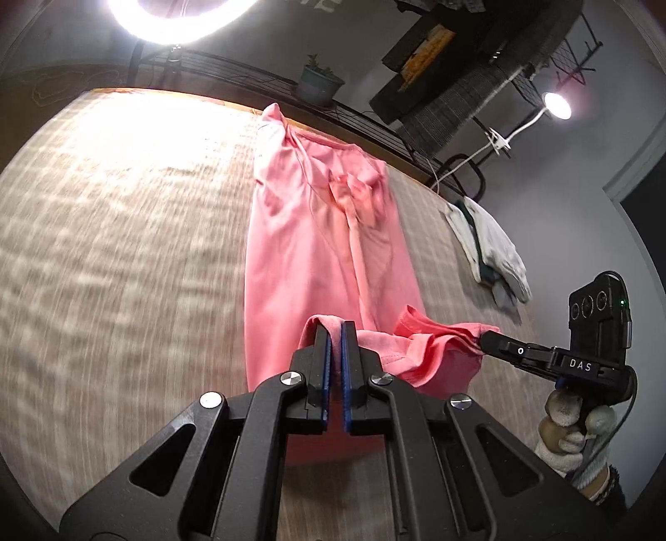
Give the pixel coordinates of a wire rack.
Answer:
(372, 124)

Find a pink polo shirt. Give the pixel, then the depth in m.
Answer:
(316, 233), 0.266 m

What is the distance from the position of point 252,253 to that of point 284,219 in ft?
0.174

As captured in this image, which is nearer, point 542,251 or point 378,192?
point 378,192

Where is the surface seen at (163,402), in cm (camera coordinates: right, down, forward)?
(-12.1, 9.9, 13.9)

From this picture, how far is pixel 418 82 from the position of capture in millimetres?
664

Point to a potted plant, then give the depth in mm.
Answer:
(319, 83), 673 mm

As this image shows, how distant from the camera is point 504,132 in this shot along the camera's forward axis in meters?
1.206

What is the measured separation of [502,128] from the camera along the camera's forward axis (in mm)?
1195

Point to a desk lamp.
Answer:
(556, 106)

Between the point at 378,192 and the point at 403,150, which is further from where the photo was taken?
the point at 403,150

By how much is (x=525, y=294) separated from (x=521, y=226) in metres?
0.917

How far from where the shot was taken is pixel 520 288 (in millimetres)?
491

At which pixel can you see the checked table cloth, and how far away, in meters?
(125, 250), 0.175 meters

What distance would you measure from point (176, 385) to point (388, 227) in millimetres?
322

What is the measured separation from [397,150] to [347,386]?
1.030 metres

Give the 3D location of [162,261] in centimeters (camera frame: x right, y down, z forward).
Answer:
(-14.7, -0.4, 19.1)

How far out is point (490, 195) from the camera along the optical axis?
1.352m

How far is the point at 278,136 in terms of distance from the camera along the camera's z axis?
33.3 cm

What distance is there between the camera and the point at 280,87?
712 millimetres

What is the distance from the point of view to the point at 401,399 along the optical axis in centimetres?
7.0

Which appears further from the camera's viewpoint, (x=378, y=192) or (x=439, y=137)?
(x=439, y=137)
